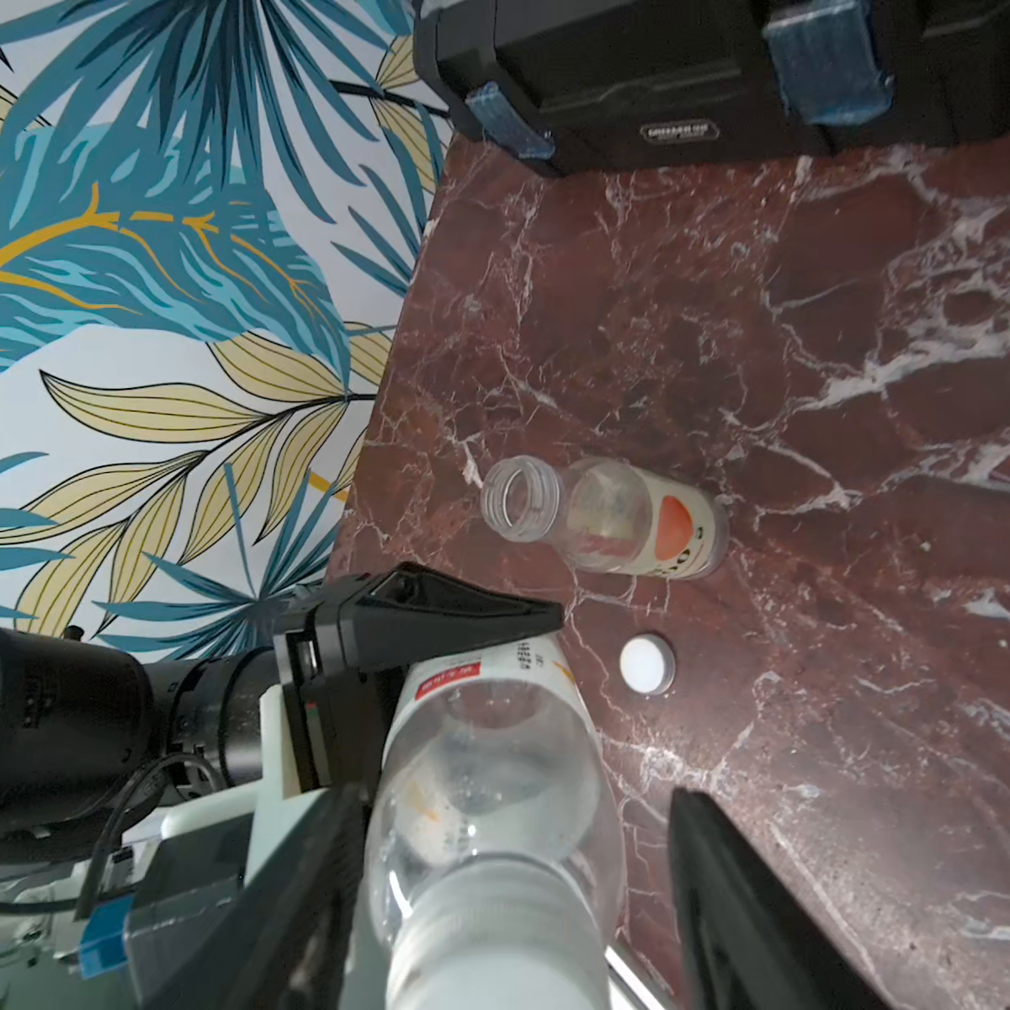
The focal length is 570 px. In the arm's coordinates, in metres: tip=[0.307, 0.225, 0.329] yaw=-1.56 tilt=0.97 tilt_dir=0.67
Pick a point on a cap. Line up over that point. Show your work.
Cap: at (492, 949)
Where the gripper would land: (886, 702)
Error right in the picture: about -0.002 m
Error up in the picture: about -0.018 m
Picture right, in the arm's axes = (cos(yaw), sin(yaw)) = (cos(-1.56), sin(-1.56)) = (0.011, -1.000)
Picture up, in the arm's axes = (-sin(yaw), cos(yaw)) = (1.000, 0.011)
Move = error right * picture right + error up * picture up = -0.002 * (0.011, -1.000) + (-0.018) * (1.000, 0.011) = (-0.018, 0.002) m
Target = tip + move = (0.307, 0.225) + (-0.018, 0.002) = (0.289, 0.227) m
Distance to move = sqrt((-0.018)^2 + 0.002^2) = 0.018 m
Already lined up (within 0.02 m)? 0.018 < 0.02, so yes
